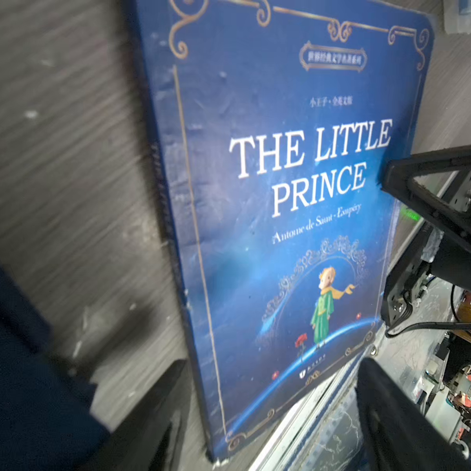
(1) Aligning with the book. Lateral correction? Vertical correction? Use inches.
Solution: Adjust 0.3in right and 3.4in up.
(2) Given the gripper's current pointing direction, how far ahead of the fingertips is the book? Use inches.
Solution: 1.9in or so.
